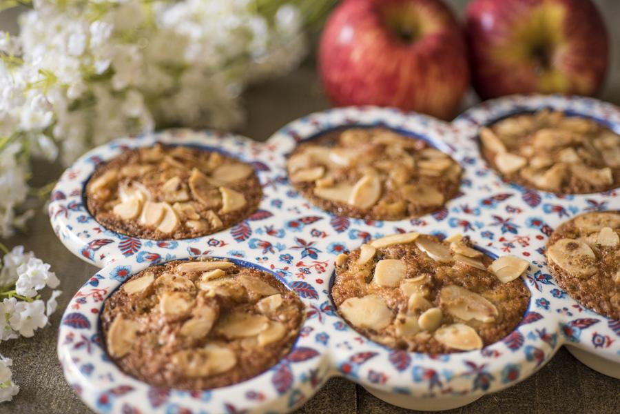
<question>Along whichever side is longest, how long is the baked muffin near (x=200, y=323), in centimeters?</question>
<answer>Around 7.3 cm</answer>
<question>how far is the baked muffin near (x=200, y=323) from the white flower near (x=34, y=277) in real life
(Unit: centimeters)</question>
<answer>Around 8.3 cm</answer>
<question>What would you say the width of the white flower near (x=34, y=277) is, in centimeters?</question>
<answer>Around 1.6 cm</answer>
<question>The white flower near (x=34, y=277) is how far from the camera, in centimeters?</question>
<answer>Around 40.8 cm</answer>
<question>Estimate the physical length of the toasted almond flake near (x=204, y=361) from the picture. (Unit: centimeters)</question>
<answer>Around 2.2 cm</answer>
